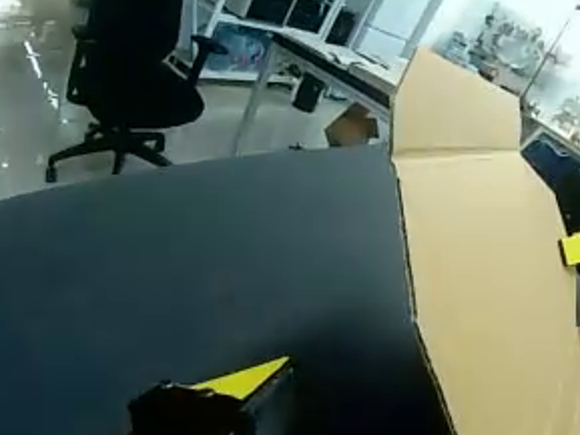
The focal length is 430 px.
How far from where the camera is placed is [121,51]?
5.047 ft

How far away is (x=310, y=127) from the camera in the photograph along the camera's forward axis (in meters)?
3.13

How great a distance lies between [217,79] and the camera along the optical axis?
3.27m

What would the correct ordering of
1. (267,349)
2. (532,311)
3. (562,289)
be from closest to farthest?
(532,311) < (562,289) < (267,349)

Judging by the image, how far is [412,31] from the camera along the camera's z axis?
4105 mm

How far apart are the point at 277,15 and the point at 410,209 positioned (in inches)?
124.36

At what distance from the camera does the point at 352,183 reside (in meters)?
0.63

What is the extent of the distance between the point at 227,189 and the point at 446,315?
0.39m

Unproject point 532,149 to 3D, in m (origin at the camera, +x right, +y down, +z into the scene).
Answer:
(2.372, -0.707, 3.658)

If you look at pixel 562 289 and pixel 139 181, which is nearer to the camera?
pixel 562 289

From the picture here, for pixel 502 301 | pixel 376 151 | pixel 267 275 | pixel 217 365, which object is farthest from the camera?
pixel 376 151

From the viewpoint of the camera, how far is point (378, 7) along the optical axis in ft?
11.41

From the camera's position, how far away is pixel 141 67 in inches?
63.71

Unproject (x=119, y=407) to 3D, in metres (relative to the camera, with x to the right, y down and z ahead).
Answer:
(-0.117, 0.113, 0.233)

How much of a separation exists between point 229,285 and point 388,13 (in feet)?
12.88

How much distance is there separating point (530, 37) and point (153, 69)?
4.13 meters

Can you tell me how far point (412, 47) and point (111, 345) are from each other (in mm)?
4567

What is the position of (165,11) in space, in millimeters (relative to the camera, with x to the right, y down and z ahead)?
(-613, -860, 1646)

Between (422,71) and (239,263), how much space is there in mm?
275

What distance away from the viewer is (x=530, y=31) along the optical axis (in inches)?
151.66

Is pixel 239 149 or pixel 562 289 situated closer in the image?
pixel 562 289

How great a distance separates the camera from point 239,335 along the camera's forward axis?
317mm

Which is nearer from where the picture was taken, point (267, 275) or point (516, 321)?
point (516, 321)
